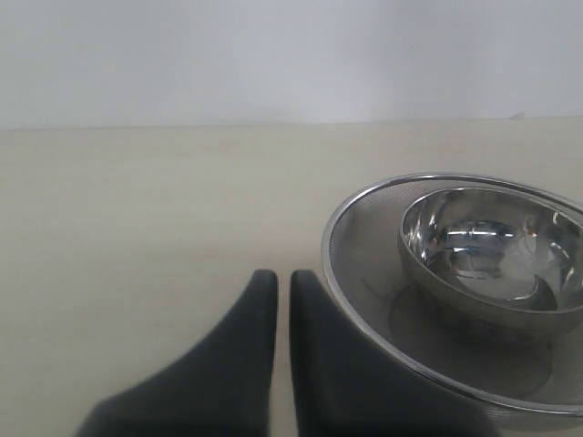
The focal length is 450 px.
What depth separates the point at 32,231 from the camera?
0.448 metres

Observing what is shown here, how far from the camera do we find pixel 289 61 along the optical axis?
62.6 cm

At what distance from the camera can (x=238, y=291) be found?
37.2 cm

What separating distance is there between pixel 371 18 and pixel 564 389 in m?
0.487

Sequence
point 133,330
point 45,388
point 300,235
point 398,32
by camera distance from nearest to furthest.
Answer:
point 45,388 → point 133,330 → point 300,235 → point 398,32

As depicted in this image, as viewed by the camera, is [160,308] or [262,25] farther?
[262,25]

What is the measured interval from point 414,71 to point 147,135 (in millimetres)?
392

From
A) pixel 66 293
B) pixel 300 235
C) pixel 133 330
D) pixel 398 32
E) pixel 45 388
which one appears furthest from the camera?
pixel 398 32

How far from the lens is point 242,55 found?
62.0 centimetres

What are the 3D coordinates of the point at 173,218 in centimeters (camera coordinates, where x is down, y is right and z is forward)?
(2.2, -12.0, 46.5)

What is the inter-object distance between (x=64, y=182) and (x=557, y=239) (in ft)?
1.650

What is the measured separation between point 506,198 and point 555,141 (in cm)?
36.0

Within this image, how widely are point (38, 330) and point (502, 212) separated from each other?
0.351 metres

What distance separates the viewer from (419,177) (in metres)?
0.382

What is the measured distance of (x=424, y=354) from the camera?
26.1cm

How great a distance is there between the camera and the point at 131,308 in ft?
1.178

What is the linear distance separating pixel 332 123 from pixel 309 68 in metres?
0.090

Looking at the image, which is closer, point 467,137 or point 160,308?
point 160,308

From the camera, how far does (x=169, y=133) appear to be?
2.145 ft

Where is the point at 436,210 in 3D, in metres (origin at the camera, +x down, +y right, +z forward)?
(0.009, 0.101, 0.309)

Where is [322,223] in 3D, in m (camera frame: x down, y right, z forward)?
(0.026, 0.033, 0.455)

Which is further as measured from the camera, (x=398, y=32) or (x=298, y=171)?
(x=398, y=32)

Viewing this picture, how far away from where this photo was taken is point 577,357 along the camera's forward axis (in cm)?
26.5
